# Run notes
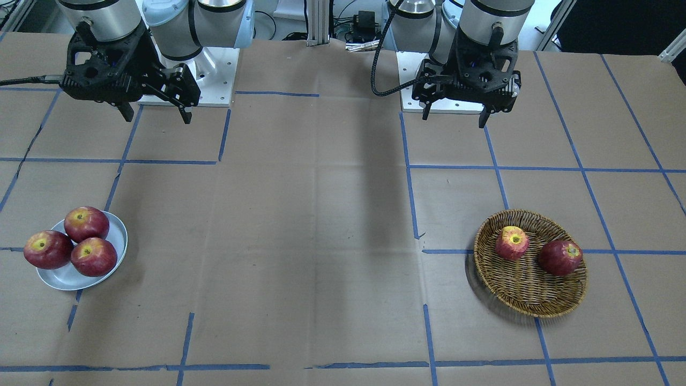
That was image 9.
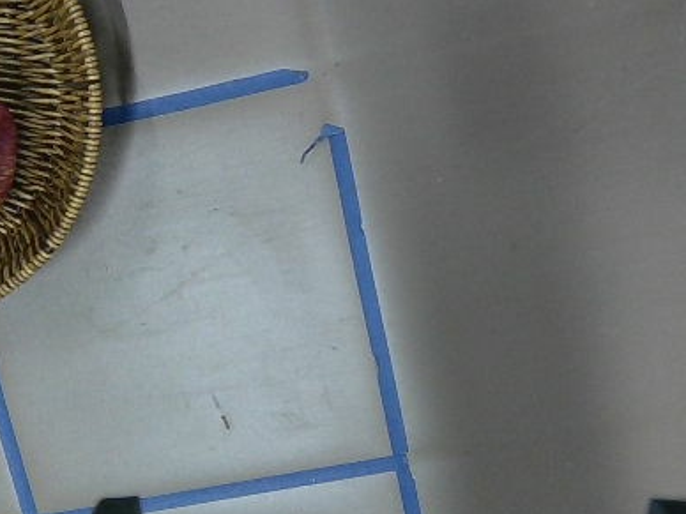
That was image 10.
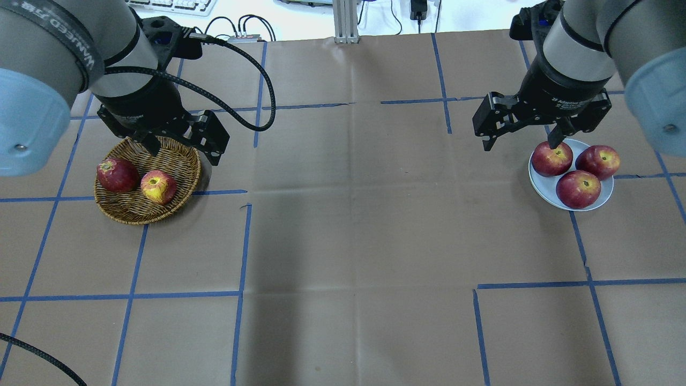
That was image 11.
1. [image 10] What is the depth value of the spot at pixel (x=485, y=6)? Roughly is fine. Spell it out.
forty-five centimetres
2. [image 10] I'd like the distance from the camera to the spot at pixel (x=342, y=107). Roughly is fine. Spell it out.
forty-six centimetres
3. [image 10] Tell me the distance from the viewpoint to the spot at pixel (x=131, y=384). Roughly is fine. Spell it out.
fifty centimetres
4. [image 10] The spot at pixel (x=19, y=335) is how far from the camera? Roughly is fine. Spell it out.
fifty centimetres
